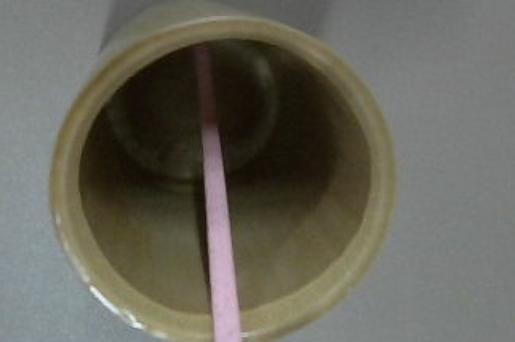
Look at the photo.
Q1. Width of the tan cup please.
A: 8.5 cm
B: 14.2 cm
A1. A

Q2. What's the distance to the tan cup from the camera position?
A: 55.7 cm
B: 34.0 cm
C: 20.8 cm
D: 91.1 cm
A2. C

